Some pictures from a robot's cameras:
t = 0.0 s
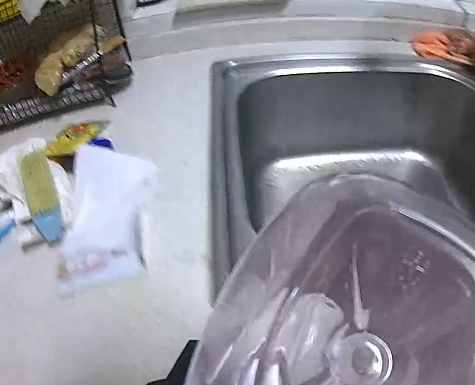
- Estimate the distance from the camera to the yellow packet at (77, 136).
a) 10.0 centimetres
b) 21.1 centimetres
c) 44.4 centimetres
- c)
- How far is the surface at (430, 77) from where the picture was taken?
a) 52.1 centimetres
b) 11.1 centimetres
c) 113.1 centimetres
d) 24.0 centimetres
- a)
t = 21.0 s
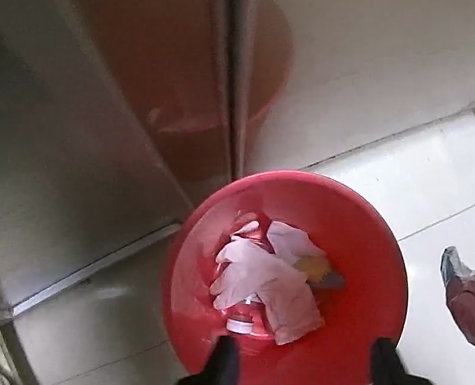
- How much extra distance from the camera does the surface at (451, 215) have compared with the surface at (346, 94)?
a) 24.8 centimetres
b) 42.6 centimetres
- a)
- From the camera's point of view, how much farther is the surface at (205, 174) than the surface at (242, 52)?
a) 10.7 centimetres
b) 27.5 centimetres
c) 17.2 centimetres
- c)
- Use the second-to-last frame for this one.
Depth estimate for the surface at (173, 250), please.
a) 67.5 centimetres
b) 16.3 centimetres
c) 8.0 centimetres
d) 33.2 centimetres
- d)
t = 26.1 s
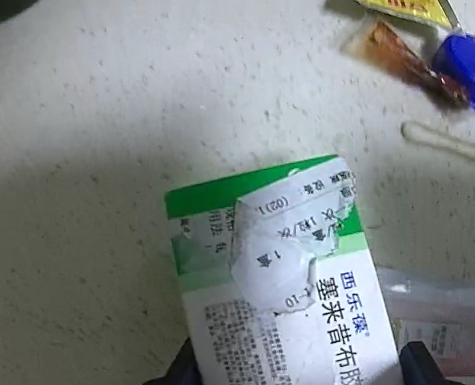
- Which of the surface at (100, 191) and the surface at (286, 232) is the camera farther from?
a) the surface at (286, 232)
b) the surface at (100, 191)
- b)
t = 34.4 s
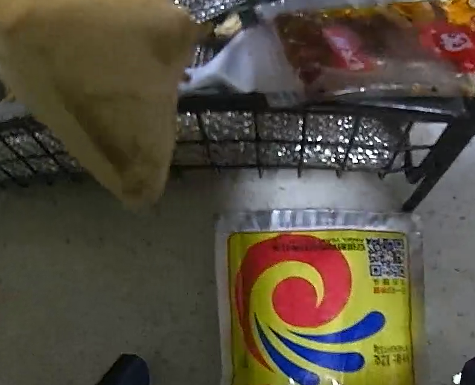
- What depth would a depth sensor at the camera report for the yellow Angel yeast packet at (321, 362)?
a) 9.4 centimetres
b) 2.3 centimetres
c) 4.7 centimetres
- a)
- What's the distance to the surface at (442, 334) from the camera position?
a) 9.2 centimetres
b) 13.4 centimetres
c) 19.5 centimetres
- a)
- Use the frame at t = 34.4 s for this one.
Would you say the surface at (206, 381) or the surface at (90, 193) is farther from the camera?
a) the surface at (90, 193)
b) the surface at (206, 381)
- a)
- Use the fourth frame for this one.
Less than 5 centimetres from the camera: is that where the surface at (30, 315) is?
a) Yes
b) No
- b)
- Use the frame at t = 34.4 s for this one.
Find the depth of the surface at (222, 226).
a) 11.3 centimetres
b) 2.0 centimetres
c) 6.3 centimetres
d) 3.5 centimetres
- a)
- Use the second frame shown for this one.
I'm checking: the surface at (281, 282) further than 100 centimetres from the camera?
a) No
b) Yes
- a)
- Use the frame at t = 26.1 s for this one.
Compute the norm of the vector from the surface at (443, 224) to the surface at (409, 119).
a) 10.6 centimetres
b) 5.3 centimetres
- b)
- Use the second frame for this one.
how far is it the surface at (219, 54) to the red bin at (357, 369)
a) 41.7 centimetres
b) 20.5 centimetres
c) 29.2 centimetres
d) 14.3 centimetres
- c)
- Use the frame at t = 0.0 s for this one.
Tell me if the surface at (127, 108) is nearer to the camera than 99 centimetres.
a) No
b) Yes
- b)
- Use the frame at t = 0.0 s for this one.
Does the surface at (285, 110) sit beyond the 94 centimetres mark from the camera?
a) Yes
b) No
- b)
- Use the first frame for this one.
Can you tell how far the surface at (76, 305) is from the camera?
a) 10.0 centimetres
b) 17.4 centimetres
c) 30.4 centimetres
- c)
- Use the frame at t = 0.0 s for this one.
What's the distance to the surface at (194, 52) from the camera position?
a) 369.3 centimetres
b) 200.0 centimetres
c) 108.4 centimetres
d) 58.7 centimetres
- d)
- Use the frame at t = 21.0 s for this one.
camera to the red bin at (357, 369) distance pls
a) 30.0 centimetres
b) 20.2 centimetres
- a)
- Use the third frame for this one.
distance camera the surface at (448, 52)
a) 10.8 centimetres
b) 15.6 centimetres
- b)
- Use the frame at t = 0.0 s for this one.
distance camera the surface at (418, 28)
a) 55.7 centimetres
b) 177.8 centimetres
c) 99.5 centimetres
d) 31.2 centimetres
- a)
